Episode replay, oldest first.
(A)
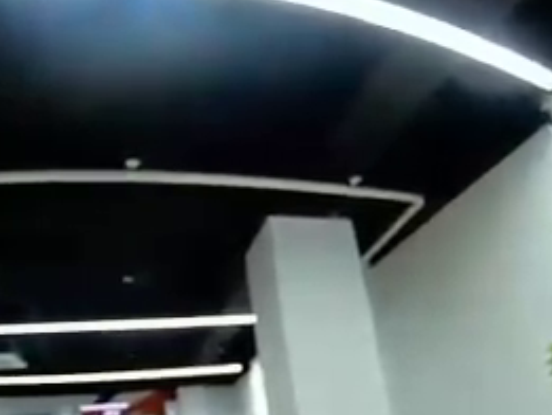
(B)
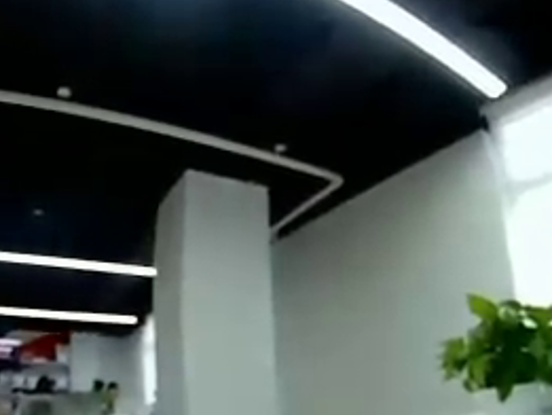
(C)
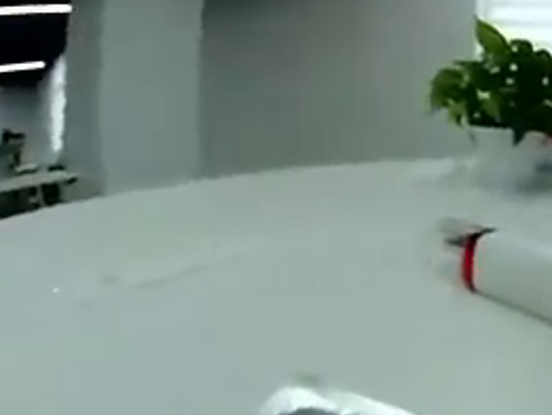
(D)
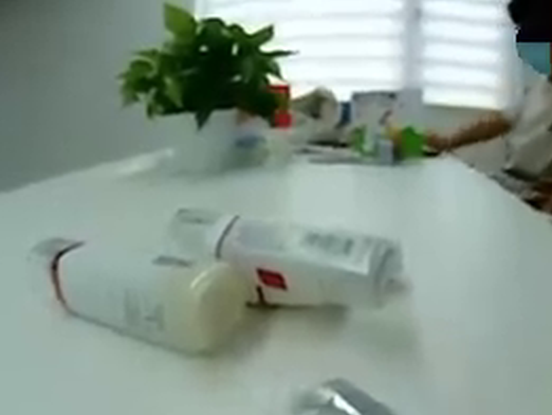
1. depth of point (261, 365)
0.6 feet
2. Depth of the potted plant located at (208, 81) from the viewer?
2.9 feet
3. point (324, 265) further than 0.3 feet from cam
yes
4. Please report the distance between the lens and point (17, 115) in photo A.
7.8 feet
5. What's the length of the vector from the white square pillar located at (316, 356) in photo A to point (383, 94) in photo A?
5.9 feet
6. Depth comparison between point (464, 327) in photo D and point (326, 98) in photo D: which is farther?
point (326, 98) in photo D
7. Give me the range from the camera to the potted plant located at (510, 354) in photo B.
2.9 feet
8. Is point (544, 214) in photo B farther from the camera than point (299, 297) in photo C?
yes
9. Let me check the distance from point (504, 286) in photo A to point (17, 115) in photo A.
11.1 feet
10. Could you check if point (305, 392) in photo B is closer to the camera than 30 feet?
yes
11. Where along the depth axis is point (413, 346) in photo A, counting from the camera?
12.1 feet
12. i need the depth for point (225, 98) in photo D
3.0 feet
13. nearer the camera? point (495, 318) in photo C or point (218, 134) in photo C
point (495, 318) in photo C
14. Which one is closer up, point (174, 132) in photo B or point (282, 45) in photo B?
point (282, 45) in photo B
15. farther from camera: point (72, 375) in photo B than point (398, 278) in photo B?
yes
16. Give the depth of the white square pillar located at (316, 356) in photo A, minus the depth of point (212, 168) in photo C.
-2.6 feet
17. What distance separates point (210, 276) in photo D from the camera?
0.7 feet
